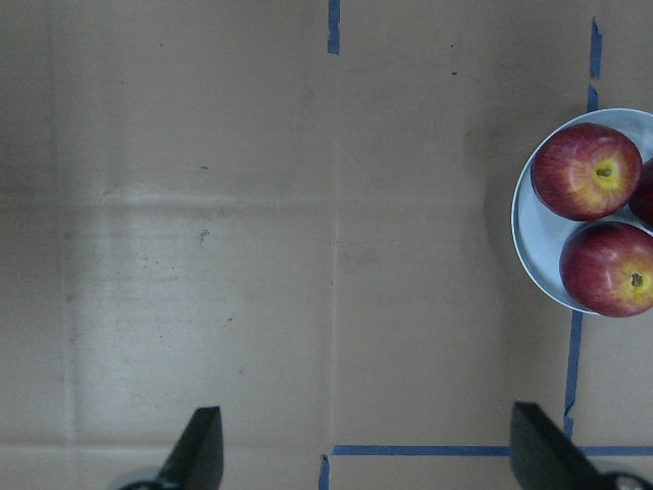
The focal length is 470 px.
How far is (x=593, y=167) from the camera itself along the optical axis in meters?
0.361

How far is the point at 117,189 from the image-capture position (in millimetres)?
431

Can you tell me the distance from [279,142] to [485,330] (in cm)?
26.0

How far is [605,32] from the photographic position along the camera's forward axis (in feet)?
1.383

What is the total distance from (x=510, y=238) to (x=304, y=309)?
203 millimetres

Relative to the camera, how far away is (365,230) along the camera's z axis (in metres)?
0.438

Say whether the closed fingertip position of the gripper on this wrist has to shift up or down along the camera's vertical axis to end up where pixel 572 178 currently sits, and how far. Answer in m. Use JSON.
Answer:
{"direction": "up", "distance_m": 0.109}

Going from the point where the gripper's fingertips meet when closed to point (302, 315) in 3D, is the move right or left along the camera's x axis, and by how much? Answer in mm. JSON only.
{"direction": "left", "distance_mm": 36}

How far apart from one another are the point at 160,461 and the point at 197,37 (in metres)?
0.398

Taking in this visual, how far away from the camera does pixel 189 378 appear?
1.479ft

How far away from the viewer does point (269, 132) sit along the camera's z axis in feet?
1.403

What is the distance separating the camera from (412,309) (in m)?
0.447

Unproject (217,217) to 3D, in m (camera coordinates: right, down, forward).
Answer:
(-0.102, -0.025, 0.435)

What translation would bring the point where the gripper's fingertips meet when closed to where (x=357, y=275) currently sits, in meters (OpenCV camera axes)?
(0.015, -0.030, 0.282)

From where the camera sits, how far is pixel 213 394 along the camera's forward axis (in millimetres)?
453

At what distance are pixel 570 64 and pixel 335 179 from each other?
235mm

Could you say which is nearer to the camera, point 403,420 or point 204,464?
point 204,464

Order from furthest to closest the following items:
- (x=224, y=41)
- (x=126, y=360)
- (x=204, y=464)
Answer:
(x=126, y=360) > (x=224, y=41) > (x=204, y=464)

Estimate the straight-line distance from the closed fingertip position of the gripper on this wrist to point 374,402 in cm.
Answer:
31.2

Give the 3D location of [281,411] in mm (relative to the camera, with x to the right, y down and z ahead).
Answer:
(-46, 160, 455)

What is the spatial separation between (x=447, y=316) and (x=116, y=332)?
311 millimetres

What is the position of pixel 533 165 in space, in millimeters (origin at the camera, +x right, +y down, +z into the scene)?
(172, -67, 400)

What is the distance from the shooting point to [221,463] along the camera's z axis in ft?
0.484

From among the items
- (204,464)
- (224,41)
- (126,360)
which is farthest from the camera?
(126,360)

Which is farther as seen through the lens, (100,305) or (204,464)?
(100,305)

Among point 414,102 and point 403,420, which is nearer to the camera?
point 414,102

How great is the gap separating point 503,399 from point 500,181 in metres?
0.209
